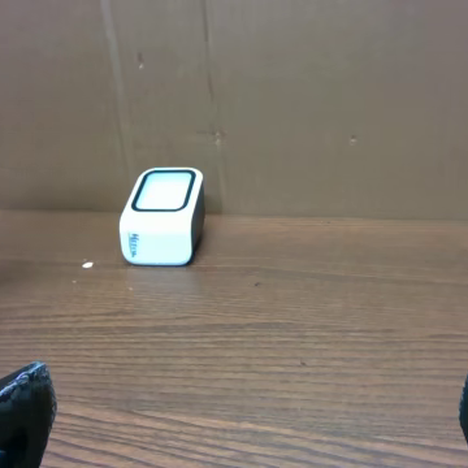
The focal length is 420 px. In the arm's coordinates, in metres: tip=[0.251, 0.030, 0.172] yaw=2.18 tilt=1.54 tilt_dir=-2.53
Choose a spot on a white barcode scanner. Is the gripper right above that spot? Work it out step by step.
White barcode scanner: at (161, 219)
Going straight down, the gripper lands: below the image
Offset right in the image ≈ -0.122 m
Offset up in the image ≈ 0.391 m
Image right, in the arm's axes = (cos(yaw), sin(yaw)) = (cos(2.18), sin(2.18)) = (-0.572, 0.820)
Image up, in the arm's axes = (-sin(yaw), cos(yaw)) = (-0.820, -0.572)
Move = offset right × image right + offset up × image up = -0.122 × (-0.572, 0.820) + 0.391 × (-0.820, -0.572) = (-0.251, -0.324) m
New position = tip + move = (0.251, 0.030) + (-0.251, -0.324) = (0.000, -0.294) m
Length of the move = √((-0.251)² + (-0.324)²) = 0.410 m
Lined up (within 0.02 m)? 0.410 ≥ 0.02, so no
